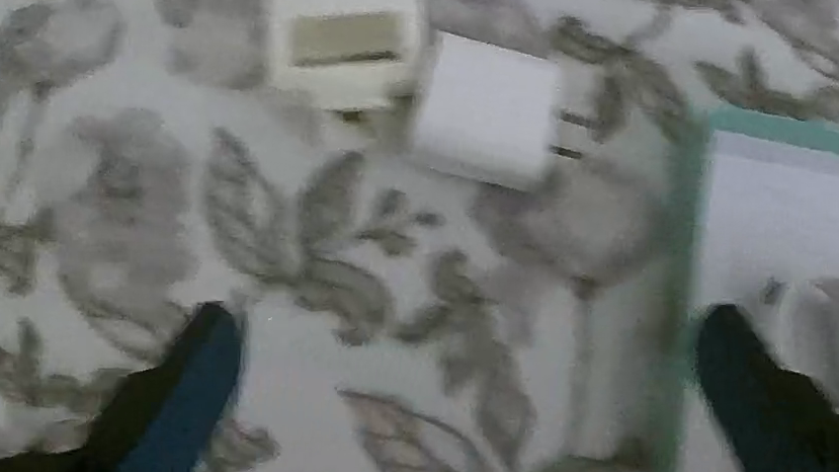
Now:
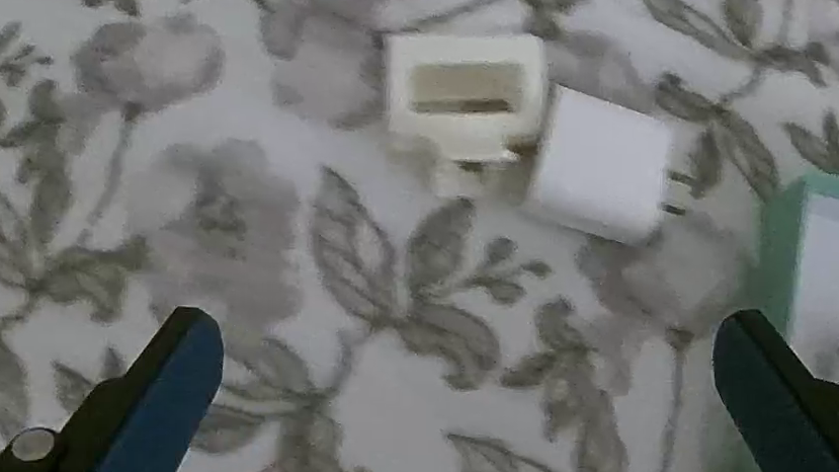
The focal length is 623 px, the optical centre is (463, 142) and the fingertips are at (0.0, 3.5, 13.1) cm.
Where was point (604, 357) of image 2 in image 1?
[503, 308]
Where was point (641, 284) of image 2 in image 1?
[540, 231]
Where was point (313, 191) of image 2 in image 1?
[206, 153]
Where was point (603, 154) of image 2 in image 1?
[486, 98]
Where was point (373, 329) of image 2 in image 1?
[266, 287]
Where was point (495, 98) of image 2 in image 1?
[382, 50]
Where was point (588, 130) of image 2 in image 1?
[469, 74]
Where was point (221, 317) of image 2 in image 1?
[120, 282]
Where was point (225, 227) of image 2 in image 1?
[125, 194]
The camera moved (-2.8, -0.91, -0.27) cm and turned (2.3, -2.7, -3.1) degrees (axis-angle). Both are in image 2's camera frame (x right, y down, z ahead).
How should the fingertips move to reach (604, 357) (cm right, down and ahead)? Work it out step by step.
In image 1: (503, 308)
Lens distortion: too large to triangulate
Depth by eye ≈ 19.3 cm
Right of the camera ≈ 4.6 cm
Down from the camera ≈ 7.1 cm
From the fingertips = (right, down, depth) - fingertips = (4.6, 7.1, 19.3) - (0.0, 3.5, 13.1) = (4.6, 3.6, 6.2) cm
Would the fingertips close on that exact spot? no
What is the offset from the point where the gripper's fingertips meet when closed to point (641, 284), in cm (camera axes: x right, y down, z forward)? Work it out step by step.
In image 1: (540, 231)
Lens distortion: too large to triangulate
Depth by eye ≈ 20.3 cm
Right of the camera ≈ 6.1 cm
Down from the camera ≈ 4.8 cm
From the fingertips = (right, down, depth) - fingertips = (6.1, 4.8, 20.3) - (0.0, 3.5, 13.1) = (6.1, 1.3, 7.2) cm
Would the fingertips close on that exact spot? no
